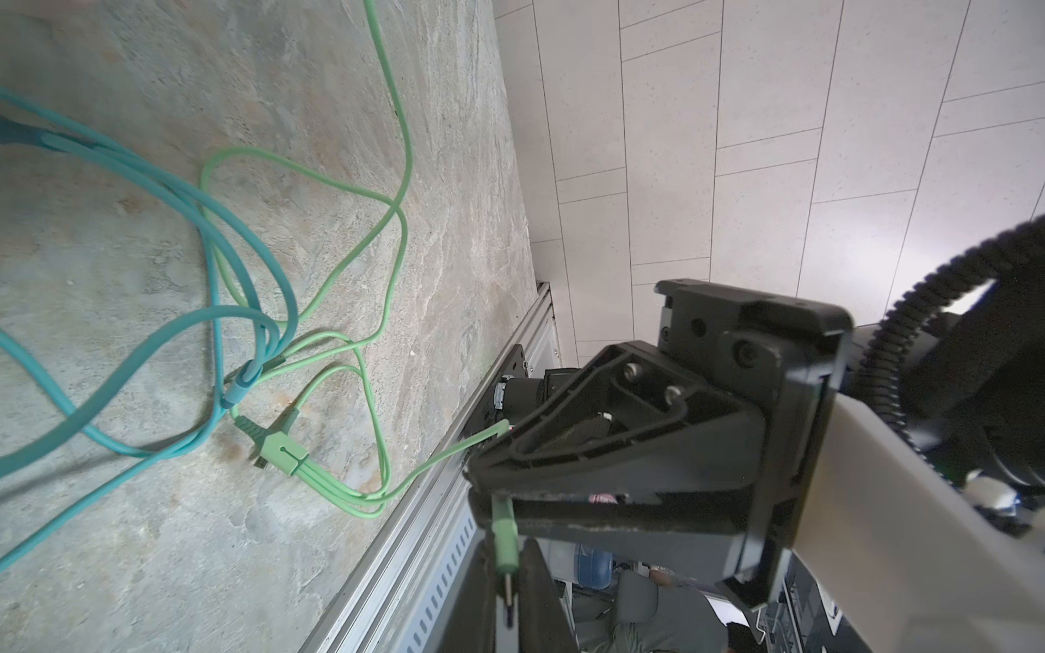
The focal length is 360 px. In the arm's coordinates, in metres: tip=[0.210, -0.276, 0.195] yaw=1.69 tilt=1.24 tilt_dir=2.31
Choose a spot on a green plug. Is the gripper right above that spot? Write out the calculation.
Green plug: pixel (505, 531)
Where the gripper would land: (142, 481)
Error right in the picture ≈ -0.006 m (measured in the arm's xy plane; from this camera angle, the point appears right of the landing spot)
Error up in the picture ≈ 0.007 m (measured in the arm's xy plane; from this camera angle, the point appears below the landing spot)
Picture right, in the arm's axes = (cos(yaw), sin(yaw)) = (cos(1.69), sin(1.69)) = (-0.119, 0.993)
Picture up, in the arm's axes = (-sin(yaw), cos(yaw)) = (-0.993, -0.119)
Move = error right × picture right + error up × picture up = -0.006 × (-0.119, 0.993) + 0.007 × (-0.993, -0.119) = (-0.006, -0.007) m
Target = tip + move = (0.210, -0.276) + (-0.006, -0.007) = (0.204, -0.283) m
Length of the move = √((-0.006)² + (-0.007)²) = 0.009 m
Lined up (within 0.02 m)? 0.009 < 0.02, so yes
